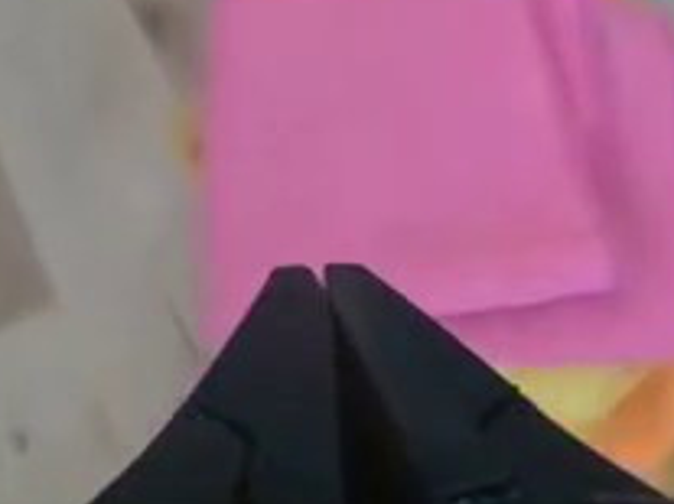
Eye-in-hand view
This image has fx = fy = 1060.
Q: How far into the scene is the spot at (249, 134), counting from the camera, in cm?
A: Looking through the camera, the spot at (249, 134) is about 35.5 cm away.
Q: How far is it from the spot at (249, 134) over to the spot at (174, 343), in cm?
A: From the spot at (249, 134) to the spot at (174, 343) it is 11.5 cm.
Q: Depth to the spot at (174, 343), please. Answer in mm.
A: The spot at (174, 343) sits 433 mm from the camera.
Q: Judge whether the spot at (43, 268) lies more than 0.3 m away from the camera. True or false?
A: true
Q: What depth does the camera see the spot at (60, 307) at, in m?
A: The z-distance from the camera to the spot at (60, 307) is 0.440 m.
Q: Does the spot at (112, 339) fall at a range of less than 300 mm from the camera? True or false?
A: false
